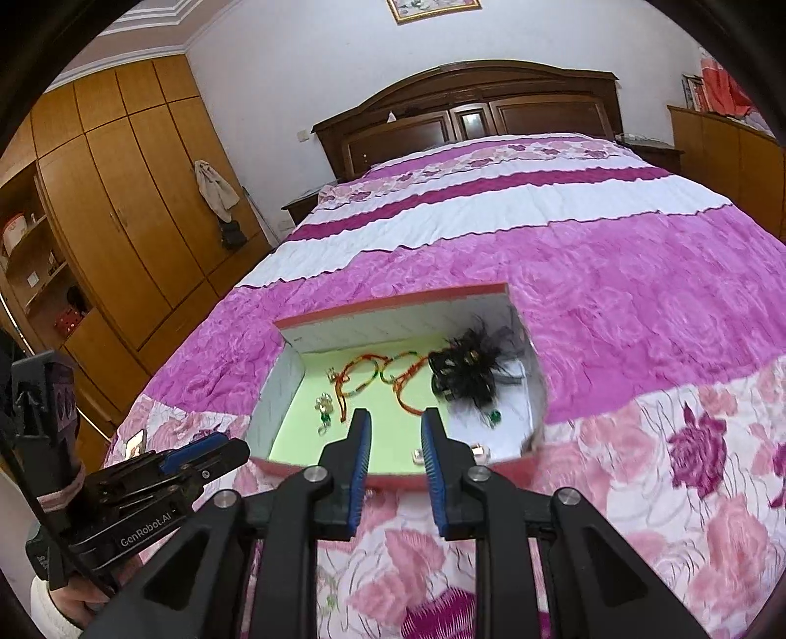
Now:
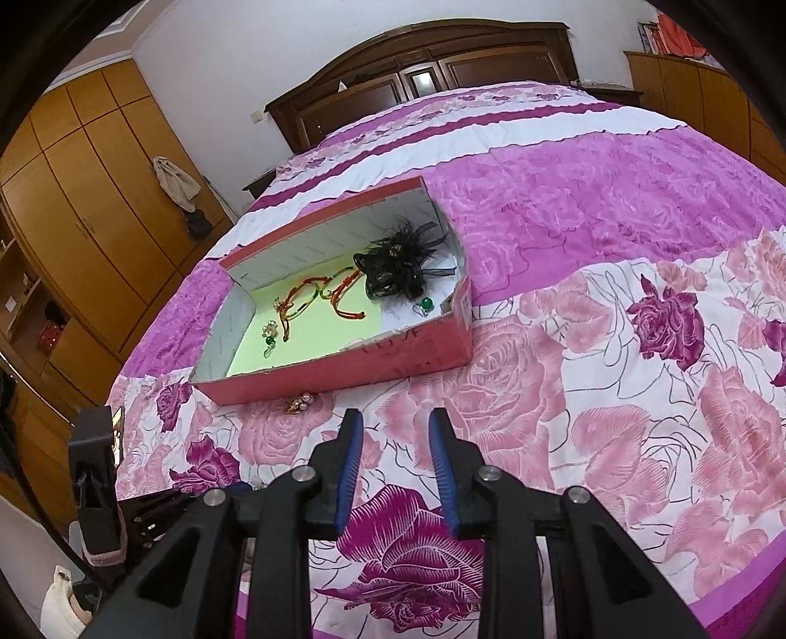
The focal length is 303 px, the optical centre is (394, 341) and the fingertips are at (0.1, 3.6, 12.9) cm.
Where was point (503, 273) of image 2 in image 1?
[567, 392]
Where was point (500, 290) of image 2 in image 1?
[563, 410]
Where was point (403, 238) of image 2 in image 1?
[477, 340]
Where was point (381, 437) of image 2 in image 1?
[445, 543]
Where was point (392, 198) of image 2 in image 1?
[473, 299]
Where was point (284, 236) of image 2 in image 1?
[350, 312]
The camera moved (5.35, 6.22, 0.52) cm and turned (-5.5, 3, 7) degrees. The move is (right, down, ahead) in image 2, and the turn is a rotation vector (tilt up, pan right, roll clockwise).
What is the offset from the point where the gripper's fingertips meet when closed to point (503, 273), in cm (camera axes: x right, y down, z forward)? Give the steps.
In image 1: (567, 392)
Lens distortion: too large to triangulate
Depth ≈ 24.5 cm
Right of the camera ≈ 9.4 cm
Down from the camera ≈ -5.9 cm
Offset = (right, down, depth) - fingertips = (9.4, -5.9, 24.5) - (0.1, 3.6, 12.9) = (9.3, -9.5, 11.6) cm
Would closing now pinch that exact spot? no
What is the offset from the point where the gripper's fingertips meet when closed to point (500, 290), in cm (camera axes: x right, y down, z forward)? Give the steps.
In image 1: (563, 410)
Lens distortion: too large to triangulate
Depth ≈ 23.6 cm
Right of the camera ≈ 8.8 cm
Down from the camera ≈ -4.3 cm
Offset = (right, down, depth) - fingertips = (8.8, -4.3, 23.6) - (0.1, 3.6, 12.9) = (8.7, -7.9, 10.7) cm
Would closing now pinch that exact spot? no
